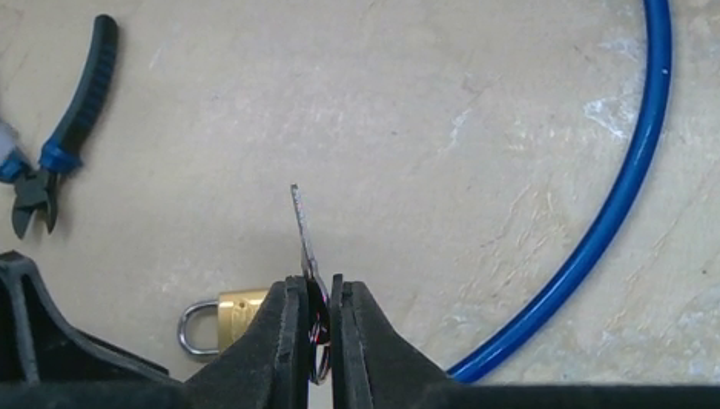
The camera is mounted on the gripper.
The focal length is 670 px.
pixel column 33, row 245 depth (from camera): 41.4 centimeters
nearer to lens (pixel column 449, row 368 / pixel column 60, row 117): Pixel column 449, row 368
pixel column 214, row 65 z distance from camera: 41.6 centimeters
